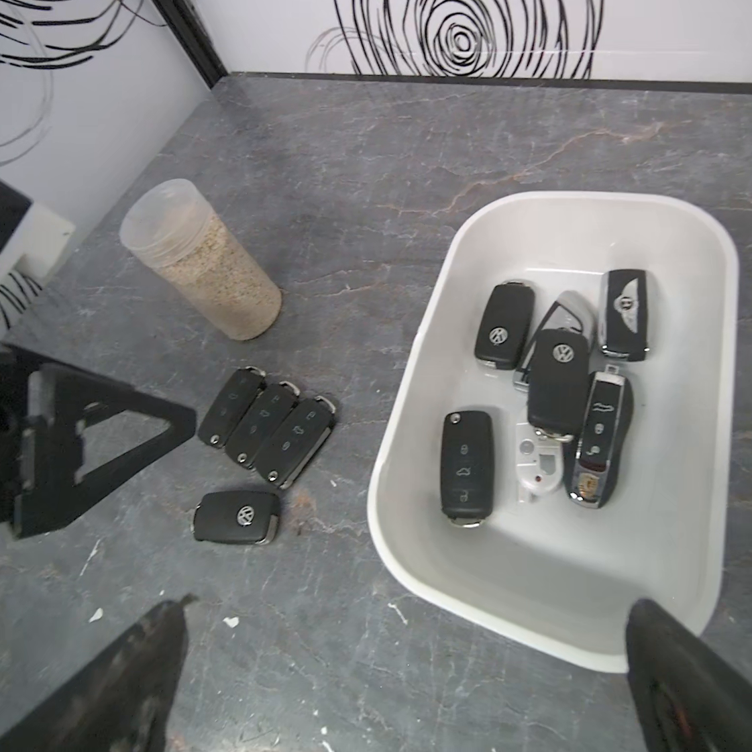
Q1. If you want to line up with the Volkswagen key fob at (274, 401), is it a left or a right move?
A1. Left.

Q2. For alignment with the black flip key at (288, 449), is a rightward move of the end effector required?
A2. No.

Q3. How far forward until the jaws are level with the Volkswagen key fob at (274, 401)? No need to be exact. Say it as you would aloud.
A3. Two hundred thirty-eight millimetres.

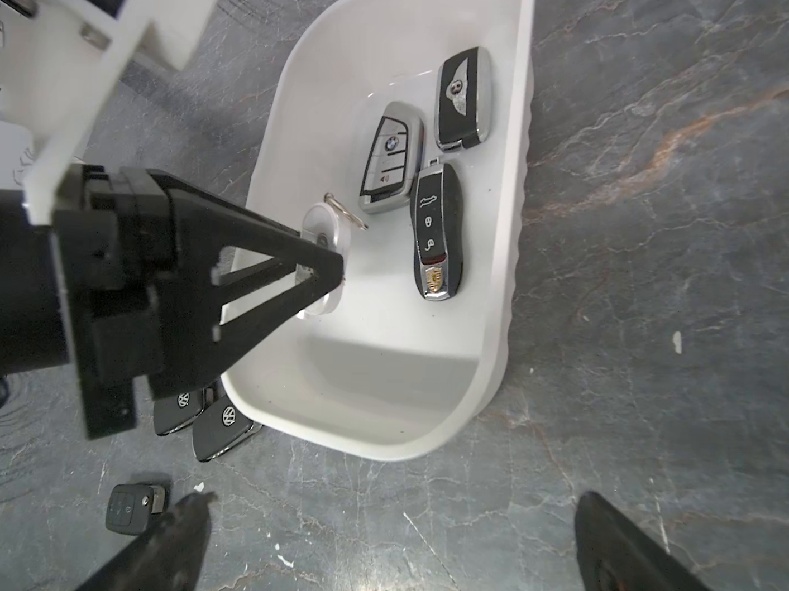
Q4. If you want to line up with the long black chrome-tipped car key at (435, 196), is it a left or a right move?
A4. Right.

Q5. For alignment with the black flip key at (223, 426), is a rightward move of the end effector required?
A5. No.

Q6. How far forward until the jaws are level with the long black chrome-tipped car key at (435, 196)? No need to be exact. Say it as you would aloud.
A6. One hundred fifty-six millimetres.

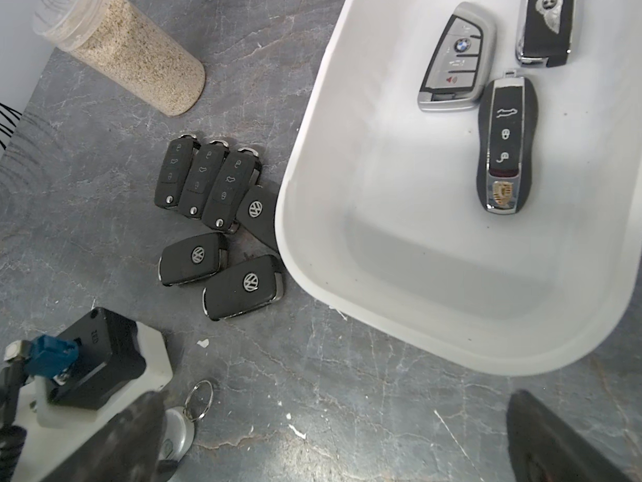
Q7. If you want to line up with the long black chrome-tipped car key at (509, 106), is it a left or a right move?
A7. Right.

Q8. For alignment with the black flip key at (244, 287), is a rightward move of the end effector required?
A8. No.

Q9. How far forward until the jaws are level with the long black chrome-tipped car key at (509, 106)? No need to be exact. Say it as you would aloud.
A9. One hundred forty-three millimetres.

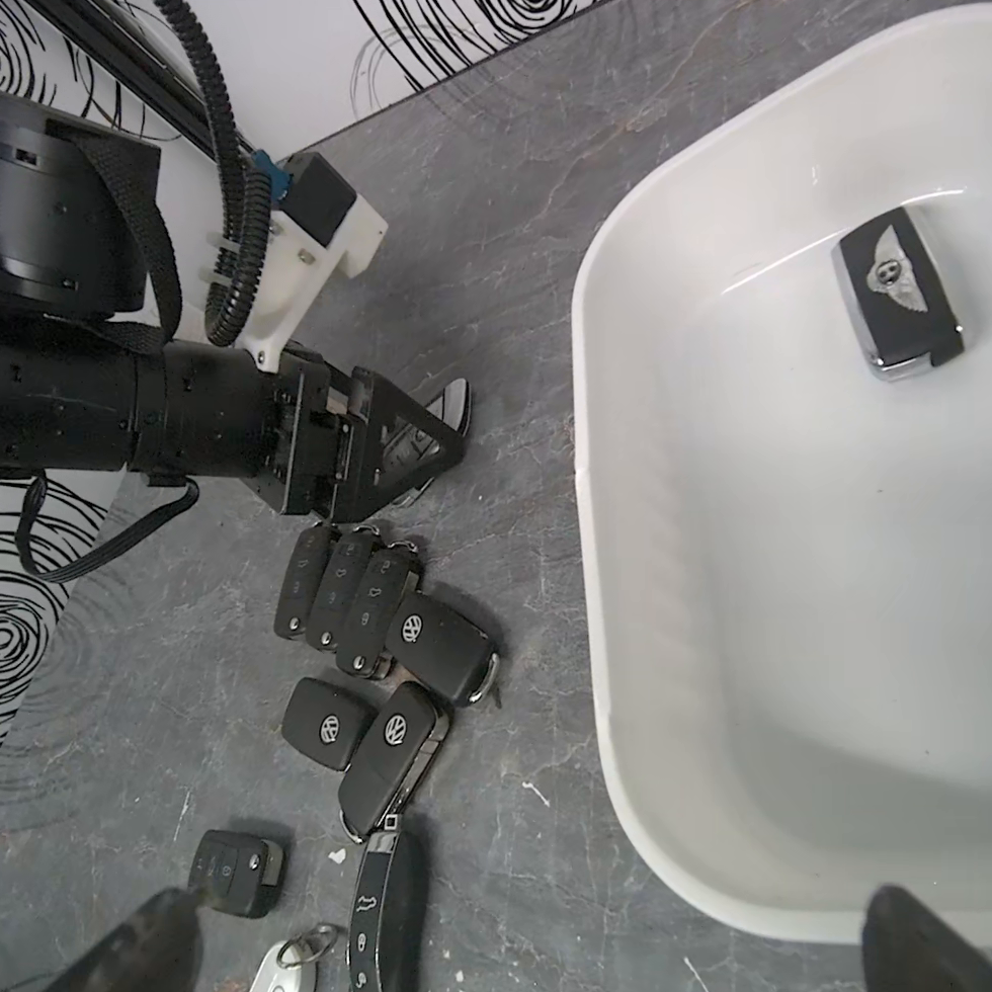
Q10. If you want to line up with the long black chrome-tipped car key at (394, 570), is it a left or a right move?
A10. Left.

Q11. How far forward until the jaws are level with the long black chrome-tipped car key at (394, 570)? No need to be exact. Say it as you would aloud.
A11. Two hundred forty millimetres.

